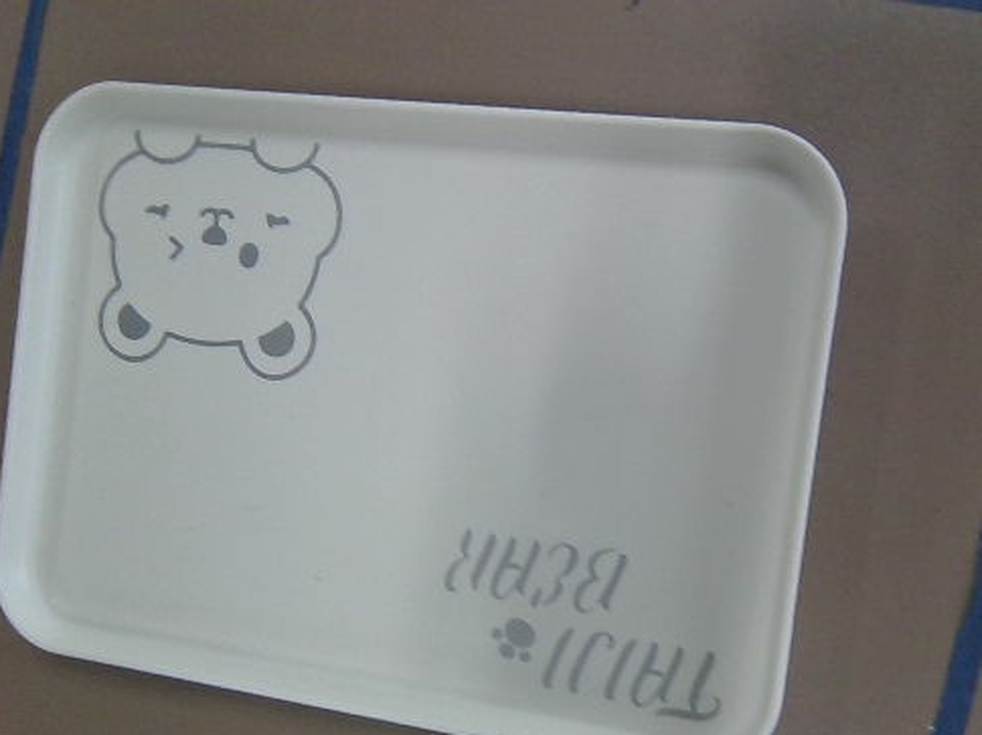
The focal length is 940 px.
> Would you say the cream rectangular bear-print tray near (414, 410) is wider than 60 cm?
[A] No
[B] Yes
[A] No
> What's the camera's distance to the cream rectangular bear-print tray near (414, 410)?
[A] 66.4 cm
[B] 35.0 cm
[B] 35.0 cm
